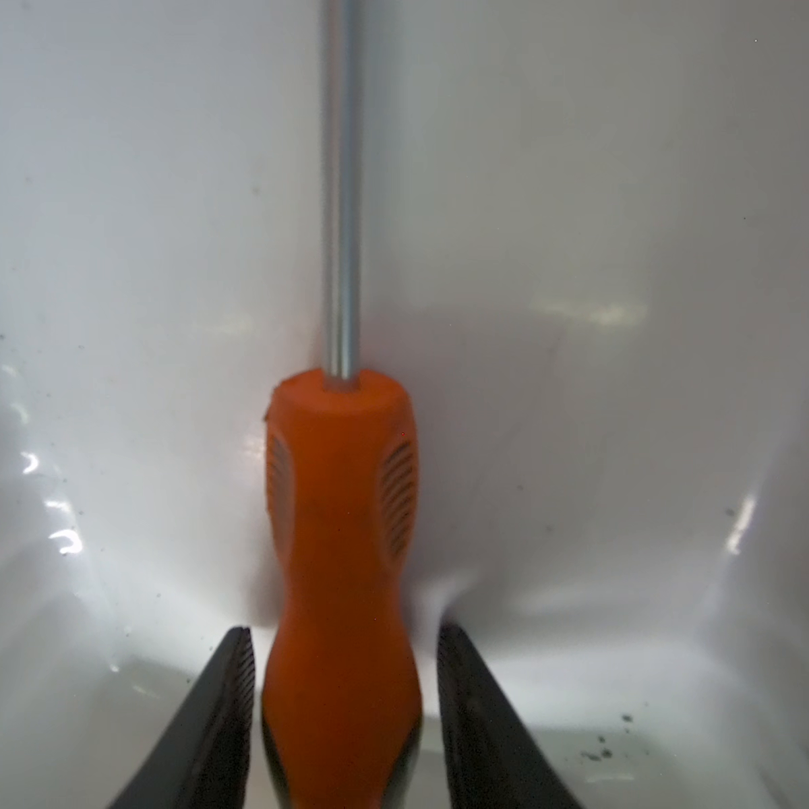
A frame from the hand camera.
(1) How far does the screwdriver at (x=340, y=692) sit from the gripper fingertips? (in inches)
Solution: 0.8 inches
